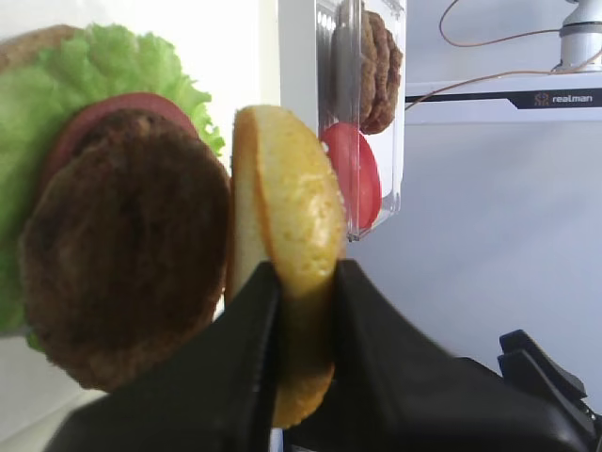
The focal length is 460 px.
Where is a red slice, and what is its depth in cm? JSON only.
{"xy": [356, 169], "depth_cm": 31.7}
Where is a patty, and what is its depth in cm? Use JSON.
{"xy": [124, 237], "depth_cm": 13.3}
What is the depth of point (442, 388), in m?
0.061
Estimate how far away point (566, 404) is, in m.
0.352
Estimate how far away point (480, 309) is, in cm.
149.9
